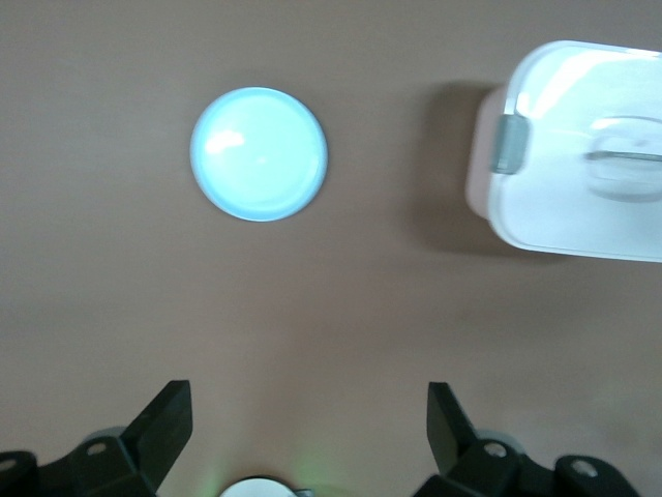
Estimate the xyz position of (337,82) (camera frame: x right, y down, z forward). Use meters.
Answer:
(0.005, -0.244, 0.572)

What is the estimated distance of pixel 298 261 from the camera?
62.4 centimetres

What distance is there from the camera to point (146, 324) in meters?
0.626

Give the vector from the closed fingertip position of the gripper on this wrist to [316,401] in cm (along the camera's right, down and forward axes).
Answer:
(-2.1, 18.9, 51.5)

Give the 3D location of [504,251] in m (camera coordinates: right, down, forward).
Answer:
(0.275, -0.003, 0.647)

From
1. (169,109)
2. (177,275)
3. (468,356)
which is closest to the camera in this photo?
(169,109)

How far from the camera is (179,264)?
61.0cm

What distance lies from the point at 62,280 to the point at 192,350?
22.1cm

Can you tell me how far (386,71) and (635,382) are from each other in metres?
0.701

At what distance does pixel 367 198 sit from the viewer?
61.1 cm

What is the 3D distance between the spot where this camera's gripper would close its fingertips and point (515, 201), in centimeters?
39.9

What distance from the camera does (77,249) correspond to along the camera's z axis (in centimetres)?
59.3

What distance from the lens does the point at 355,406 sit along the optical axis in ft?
2.254

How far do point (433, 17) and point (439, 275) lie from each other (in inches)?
15.02

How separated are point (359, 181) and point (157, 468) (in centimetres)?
52.0

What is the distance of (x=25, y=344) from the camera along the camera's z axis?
2.026 feet

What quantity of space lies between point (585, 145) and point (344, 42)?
1.118 ft

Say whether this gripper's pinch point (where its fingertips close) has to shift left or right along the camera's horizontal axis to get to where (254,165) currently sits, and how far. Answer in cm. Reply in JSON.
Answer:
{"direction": "left", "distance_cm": 10.5}

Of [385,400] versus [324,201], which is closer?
[324,201]

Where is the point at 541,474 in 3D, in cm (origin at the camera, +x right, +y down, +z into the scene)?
(5.3, 5.7, 10.1)

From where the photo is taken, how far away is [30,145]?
557 mm

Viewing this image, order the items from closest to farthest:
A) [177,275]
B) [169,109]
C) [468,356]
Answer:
1. [169,109]
2. [177,275]
3. [468,356]

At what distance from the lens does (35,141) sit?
0.557 meters

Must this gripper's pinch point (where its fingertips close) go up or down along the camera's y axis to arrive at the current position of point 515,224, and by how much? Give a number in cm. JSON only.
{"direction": "up", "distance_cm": 9.7}

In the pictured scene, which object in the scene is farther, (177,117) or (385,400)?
(385,400)

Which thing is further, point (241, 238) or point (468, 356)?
point (468, 356)

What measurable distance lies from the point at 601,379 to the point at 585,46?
1.869 ft
